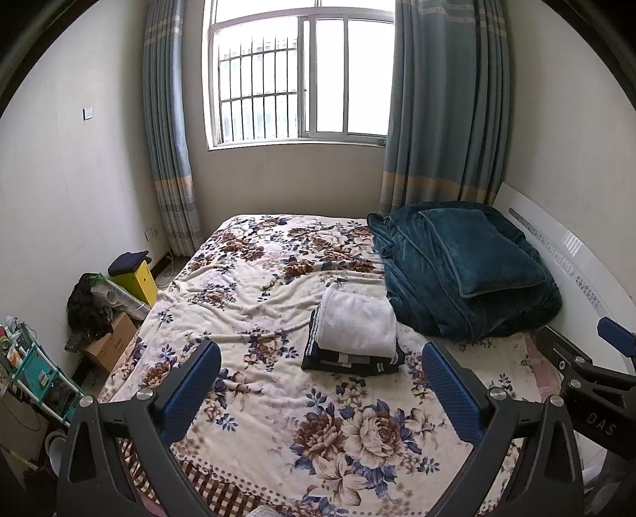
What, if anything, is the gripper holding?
Nothing; its jaws are open.
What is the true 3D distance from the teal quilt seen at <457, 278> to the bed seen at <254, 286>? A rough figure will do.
Approx. 0.9m
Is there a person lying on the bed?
No, nobody is there.
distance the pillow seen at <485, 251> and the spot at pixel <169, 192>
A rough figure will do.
Approx. 2.3m
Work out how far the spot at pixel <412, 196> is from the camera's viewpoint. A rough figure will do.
Approx. 1.6m
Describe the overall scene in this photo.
A bedroom is seen from above the foot of a bed covered with a floral sheet, with a dark teal quilt and pillow bundled near the white headboard and folded white and black cloth in the middle. Blue-grey curtains hang beside a bright window with bars outside, and boxes, a black item and a small cart stand along the left wall. Open black gripper jaws with blue pads reach in from the bottom of the view.
